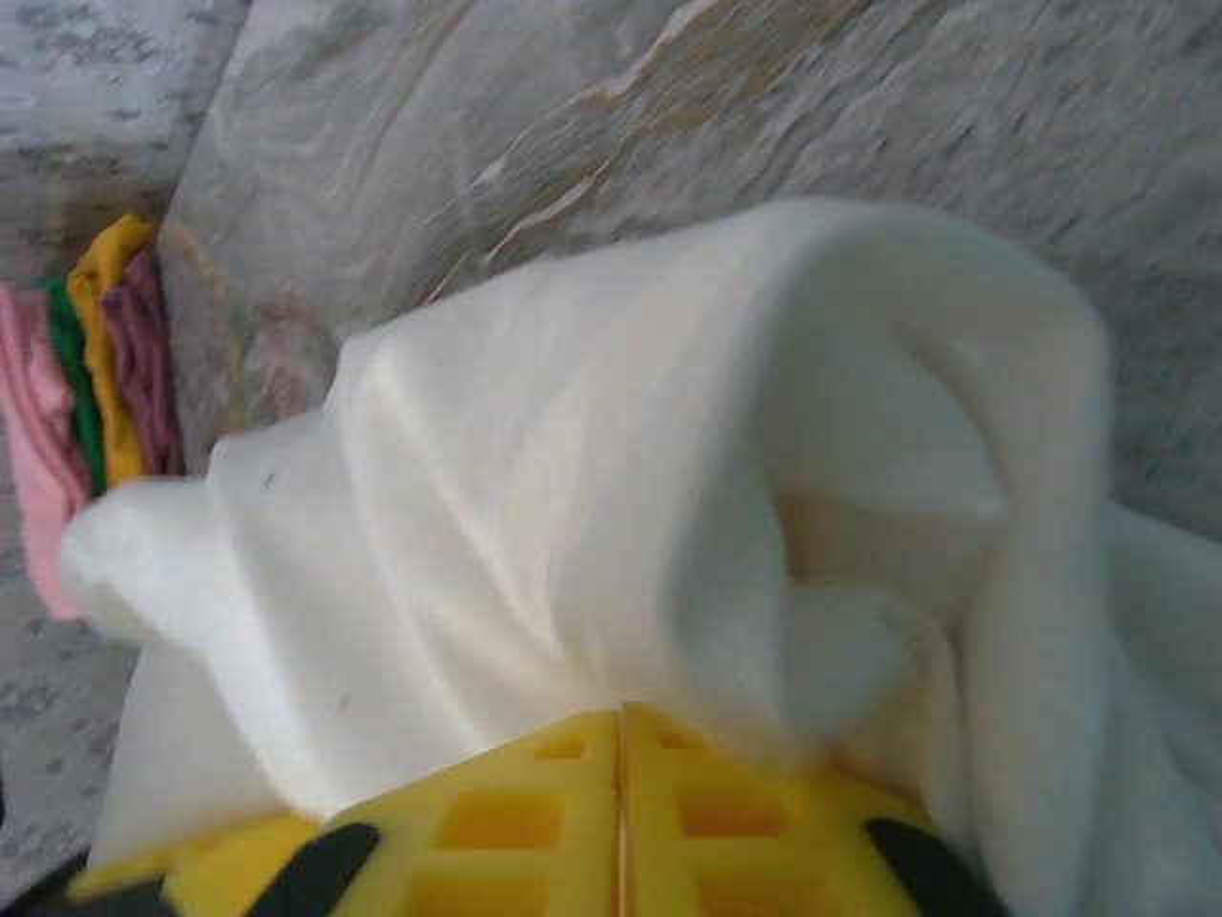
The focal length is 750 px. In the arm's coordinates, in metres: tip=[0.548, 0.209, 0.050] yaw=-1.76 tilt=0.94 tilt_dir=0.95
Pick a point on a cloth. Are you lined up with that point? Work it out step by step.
Cloth: pixel (757, 472)
Going straight down, the gripper lands at: (753, 689)
Error right in the image ≈ 0.019 m
Error up in the image ≈ 0.035 m
Image right, in the arm's axes = (cos(yaw), sin(yaw)) = (cos(-1.76), sin(-1.76)) = (-0.188, -0.982)
Image up, in the arm's axes = (-sin(yaw), cos(yaw)) = (0.982, -0.188)
Move = error right * image right + error up * image up = 0.019 * (-0.188, -0.982) + 0.035 * (0.982, -0.188) = (0.031, -0.025) m
Target = tip + move = (0.548, 0.209) + (0.031, -0.025) = (0.579, 0.184) m
Distance to move = sqrt(0.031^2 + (-0.025)^2) = 0.040 m
Lined up (within 0.02 m)? 0.040 >= 0.02, so no
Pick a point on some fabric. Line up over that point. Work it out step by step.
Fabric: pixel (134, 310)
Going straight down, the gripper lands at: (753, 689)
Error right in the image ≈ -0.404 m
Error up in the image ≈ 0.092 m
Image right, in the arm's axes = (cos(yaw), sin(yaw)) = (cos(-1.76), sin(-1.76)) = (-0.188, -0.982)
Image up, in the arm's axes = (-sin(yaw), cos(yaw)) = (0.982, -0.188)
Move = error right * image right + error up * image up = -0.404 * (-0.188, -0.982) + 0.092 * (0.982, -0.188) = (0.166, 0.379) m
Target = tip + move = (0.548, 0.209) + (0.166, 0.379) = (0.714, 0.588) m
Distance to move = sqrt(0.166^2 + 0.379^2) = 0.414 m
Lined up to begin with (within 0.02 m)? 0.414 >= 0.02, so no
